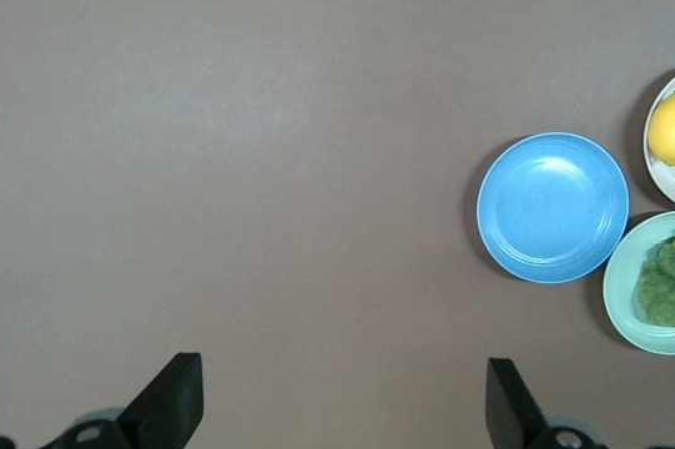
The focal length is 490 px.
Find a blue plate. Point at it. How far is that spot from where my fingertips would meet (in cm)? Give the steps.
Where the fingertips would meet: pixel (345, 381), depth ≈ 16.4 cm
Blue plate: pixel (553, 202), depth ≈ 63.9 cm
Ahead = object depth - fingertip depth = 63.9 - 16.4 = 47.5 cm
Right of the fingertips ≈ 24.5 cm
Down from the fingertips ≈ -5.7 cm
Total distance = √(ahead² + right² + down²) = √(47.5² + 24.5² + (-5.7)²) = 53.7 cm
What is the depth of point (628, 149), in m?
0.64
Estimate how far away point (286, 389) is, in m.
0.68
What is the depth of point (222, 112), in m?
0.63
